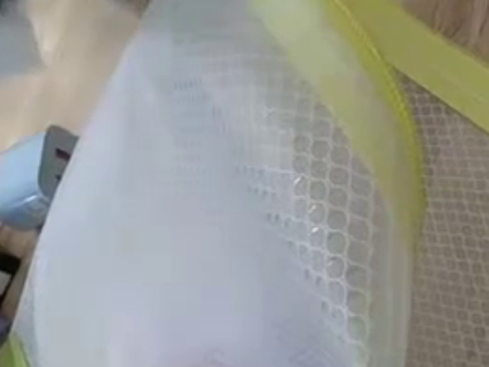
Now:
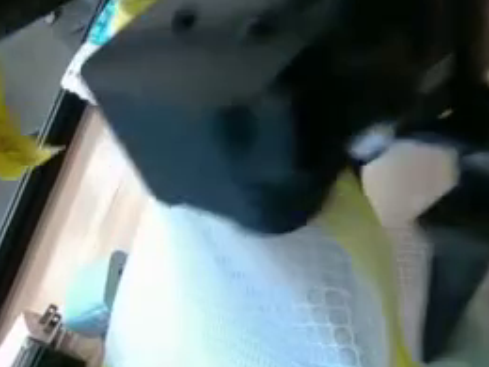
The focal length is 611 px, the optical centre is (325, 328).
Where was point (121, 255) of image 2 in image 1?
[59, 130]
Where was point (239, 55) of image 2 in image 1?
moved
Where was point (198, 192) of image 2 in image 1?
moved
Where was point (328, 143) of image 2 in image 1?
moved
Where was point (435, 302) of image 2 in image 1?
moved
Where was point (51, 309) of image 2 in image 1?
out of view
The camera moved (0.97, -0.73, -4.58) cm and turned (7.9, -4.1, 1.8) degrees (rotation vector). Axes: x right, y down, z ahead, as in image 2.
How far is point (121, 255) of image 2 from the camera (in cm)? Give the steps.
Same point in image 1: (59, 130)
Lens distortion: small
With the camera's turn undone = (59, 130) rotated by (-7.9, 4.1, -1.8) degrees = (113, 231)
Disparity in y = 231 − 255 = -24 px
Pixels from centre = 231 − 328 = -97 px
Depth = (focal length × move down − pixels from centre × move ahead) ÷ disparity = (611 × (-0.73) − (-97) × (-4.58)) ÷ (-24) = (-446.03 − 444.26) ÷ (-24) = -890.29 ÷ (-24) = 37.1 cm
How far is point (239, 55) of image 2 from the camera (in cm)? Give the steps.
Same point in image 1: it moved, so can't triangulate
Depth by eye ≈ 10.8 cm
